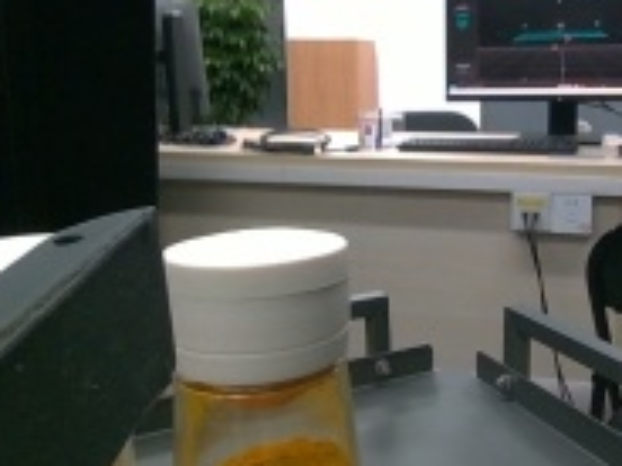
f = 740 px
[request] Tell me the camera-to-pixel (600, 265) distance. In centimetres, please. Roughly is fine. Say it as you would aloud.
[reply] one hundred two centimetres
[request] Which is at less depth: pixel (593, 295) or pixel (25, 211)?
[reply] pixel (593, 295)
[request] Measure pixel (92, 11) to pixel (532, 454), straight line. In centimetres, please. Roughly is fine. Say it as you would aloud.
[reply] one hundred forty-three centimetres
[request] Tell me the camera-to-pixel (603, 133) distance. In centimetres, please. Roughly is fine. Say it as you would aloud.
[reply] one hundred ninety-nine centimetres
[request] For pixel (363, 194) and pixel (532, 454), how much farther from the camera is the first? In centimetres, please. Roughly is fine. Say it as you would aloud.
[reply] one hundred thirty-seven centimetres
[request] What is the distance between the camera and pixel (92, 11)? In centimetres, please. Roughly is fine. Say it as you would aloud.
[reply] one hundred fifty-seven centimetres
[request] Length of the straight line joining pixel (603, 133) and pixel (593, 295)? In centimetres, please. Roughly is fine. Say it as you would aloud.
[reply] one hundred twelve centimetres
